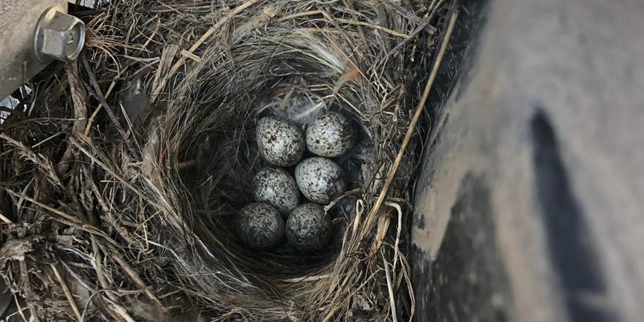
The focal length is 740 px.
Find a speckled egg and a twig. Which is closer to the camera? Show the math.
Speckled egg: pixel (320, 179), depth ≈ 28.7 cm
Twig: pixel (411, 126), depth ≈ 23.8 cm
Depths: 23.8 < 28.7
Answer: twig
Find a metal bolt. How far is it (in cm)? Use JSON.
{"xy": [58, 36], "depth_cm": 26.0}
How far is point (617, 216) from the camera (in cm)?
17.0
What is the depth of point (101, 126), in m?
0.274
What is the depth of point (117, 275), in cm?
25.8
